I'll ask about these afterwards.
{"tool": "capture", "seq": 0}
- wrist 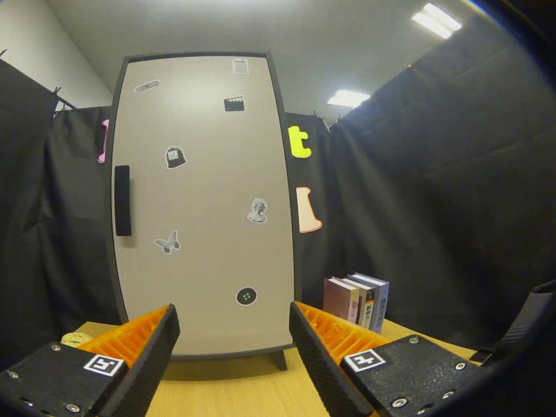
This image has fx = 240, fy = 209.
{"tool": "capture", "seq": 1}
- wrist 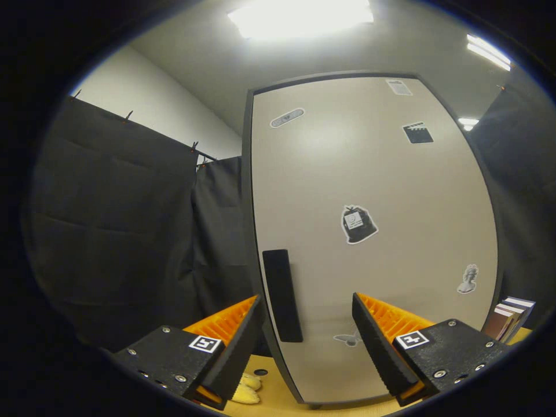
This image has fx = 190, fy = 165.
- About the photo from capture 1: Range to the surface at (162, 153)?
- 985 mm
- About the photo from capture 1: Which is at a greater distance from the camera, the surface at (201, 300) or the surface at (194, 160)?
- The surface at (194, 160)
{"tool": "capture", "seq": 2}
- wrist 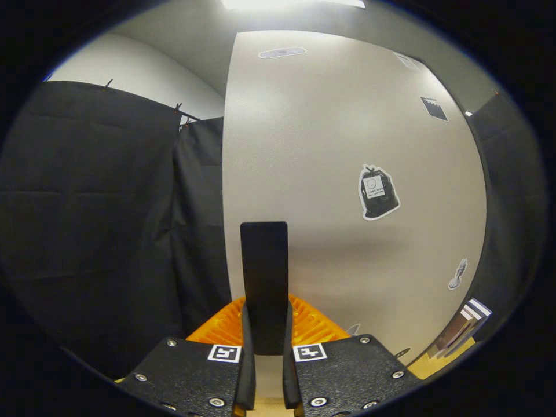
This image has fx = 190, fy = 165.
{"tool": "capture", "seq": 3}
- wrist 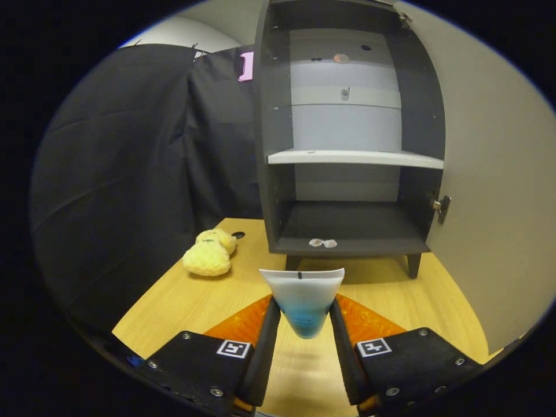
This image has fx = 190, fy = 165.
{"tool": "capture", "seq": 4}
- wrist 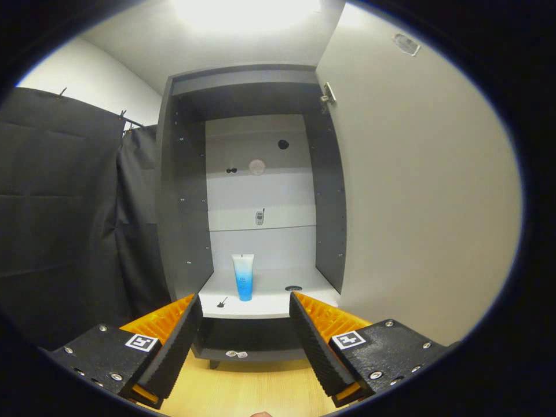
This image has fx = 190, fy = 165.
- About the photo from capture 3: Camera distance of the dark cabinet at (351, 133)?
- 503 mm
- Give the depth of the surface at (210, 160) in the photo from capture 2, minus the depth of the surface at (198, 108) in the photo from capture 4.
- 579 mm
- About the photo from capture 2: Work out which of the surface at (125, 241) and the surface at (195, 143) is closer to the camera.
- The surface at (125, 241)
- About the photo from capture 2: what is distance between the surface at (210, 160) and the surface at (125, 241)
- 692 mm
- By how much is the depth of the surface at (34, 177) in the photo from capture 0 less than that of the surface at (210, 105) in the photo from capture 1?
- 1107 mm
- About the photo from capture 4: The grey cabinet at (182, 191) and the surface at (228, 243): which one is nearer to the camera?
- The grey cabinet at (182, 191)
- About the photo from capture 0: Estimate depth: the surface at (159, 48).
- 1580 mm
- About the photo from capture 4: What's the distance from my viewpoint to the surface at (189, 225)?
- 424 mm
